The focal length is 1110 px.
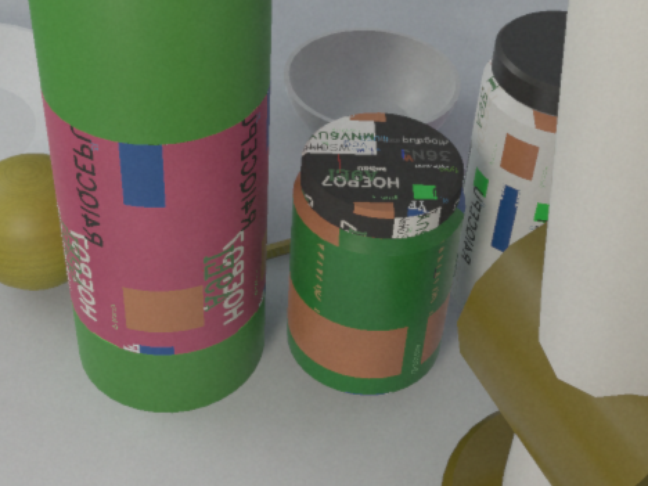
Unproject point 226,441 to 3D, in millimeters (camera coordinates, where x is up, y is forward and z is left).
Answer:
(-87, 496, 43)

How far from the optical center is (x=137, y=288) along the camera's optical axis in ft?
1.477

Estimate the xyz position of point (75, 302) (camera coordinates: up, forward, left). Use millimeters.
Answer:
(-26, 487, 108)

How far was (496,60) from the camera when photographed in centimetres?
46.7

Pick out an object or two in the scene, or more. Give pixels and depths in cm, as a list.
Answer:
- ball (17, 223): 50.9 cm
- jar (373, 251): 44.9 cm

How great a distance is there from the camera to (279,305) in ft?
1.825

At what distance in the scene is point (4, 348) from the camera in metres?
0.528

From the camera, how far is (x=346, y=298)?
46.9 cm

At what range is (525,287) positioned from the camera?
375 millimetres

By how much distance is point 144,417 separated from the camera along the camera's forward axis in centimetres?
50.3

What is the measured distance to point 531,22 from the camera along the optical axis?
18.92 inches
